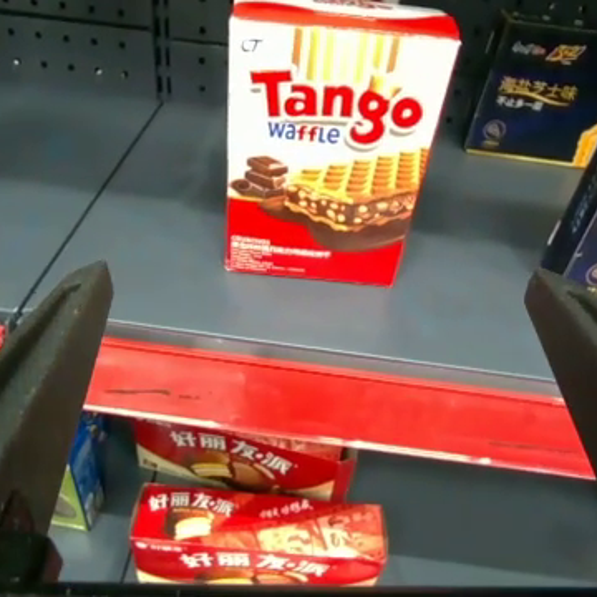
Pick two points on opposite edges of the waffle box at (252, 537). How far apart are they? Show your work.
Real size ≈ 23.1 cm
Edge pixels: (131, 532), (385, 544)
Size in pixels = √((385 − 131)² + (544 − 532)²) = 254 px
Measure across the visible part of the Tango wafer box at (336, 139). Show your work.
Real size ≈ 9.3 cm
Edge pixels: (230, 129), (428, 148)
Size in pixels = √((428 − 230)² + (148 − 129)²) = 199 px
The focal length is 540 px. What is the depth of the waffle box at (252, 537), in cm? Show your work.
Depth = focal length × real size ÷ size in pixels = 540 × 23.1 ÷ 254 = 49.1 cm
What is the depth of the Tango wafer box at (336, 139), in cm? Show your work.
Depth = focal length × real size ÷ size in pixels = 540 × 9.3 ÷ 199 = 25.2 cm
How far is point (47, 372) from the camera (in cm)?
8.8
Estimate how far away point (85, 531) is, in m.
0.575
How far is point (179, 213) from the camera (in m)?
0.350
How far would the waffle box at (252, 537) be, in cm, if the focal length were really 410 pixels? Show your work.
Depth = focal length × real size ÷ size in pixels = 410 × 23.1 ÷ 254 = 37.3 cm
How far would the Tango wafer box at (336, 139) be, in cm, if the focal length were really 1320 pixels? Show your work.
Depth = focal length × real size ÷ size in pixels = 1320 × 9.3 ÷ 199 = 61.7 cm
